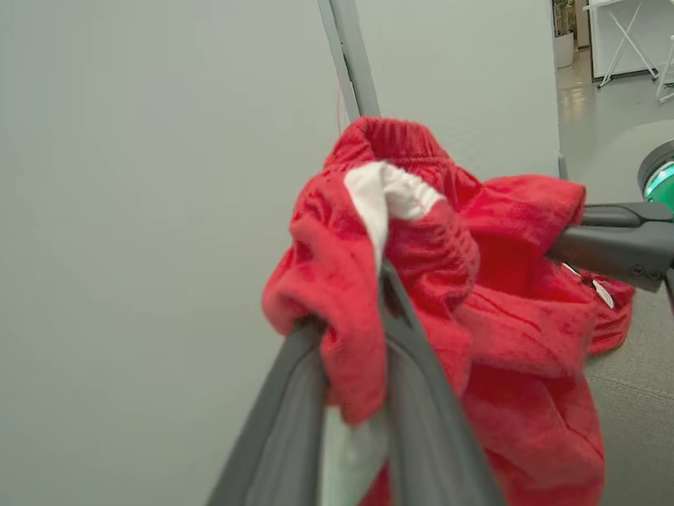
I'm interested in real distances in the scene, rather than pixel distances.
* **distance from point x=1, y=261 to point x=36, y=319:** 2.8 in
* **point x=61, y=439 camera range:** 17.6 in
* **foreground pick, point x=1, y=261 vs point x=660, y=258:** point x=660, y=258
